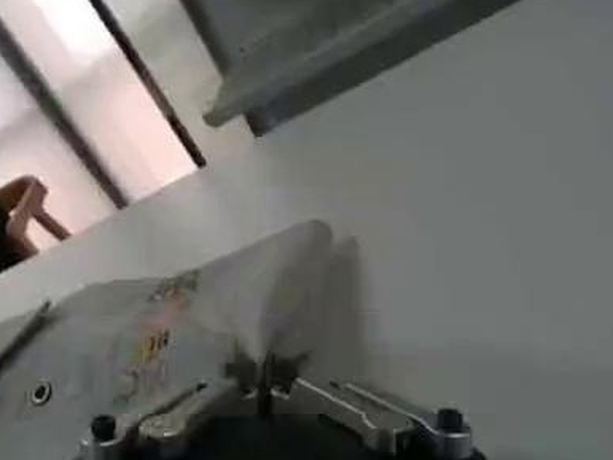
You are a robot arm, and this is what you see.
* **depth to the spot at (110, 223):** 60.2 centimetres
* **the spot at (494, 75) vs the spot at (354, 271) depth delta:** 11.2 centimetres
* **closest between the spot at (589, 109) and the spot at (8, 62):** the spot at (589, 109)
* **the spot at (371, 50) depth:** 135.8 centimetres
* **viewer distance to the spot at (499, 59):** 41.8 centimetres
